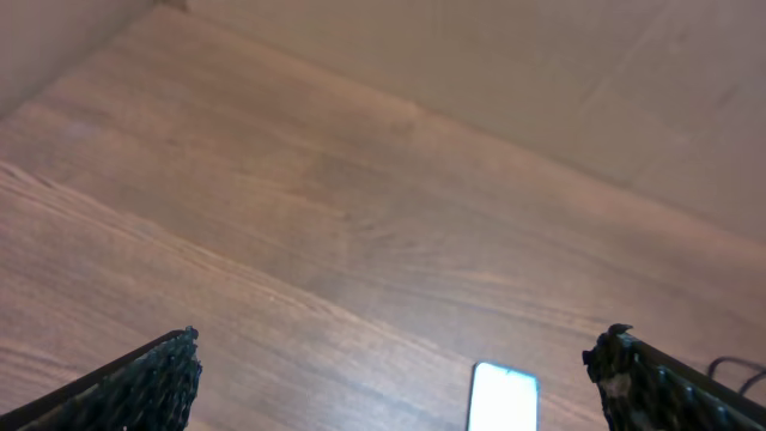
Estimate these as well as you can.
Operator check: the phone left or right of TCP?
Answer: right
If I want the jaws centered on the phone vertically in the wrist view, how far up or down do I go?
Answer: down by 30.1 cm
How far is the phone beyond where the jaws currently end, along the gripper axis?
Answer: 24.1 cm
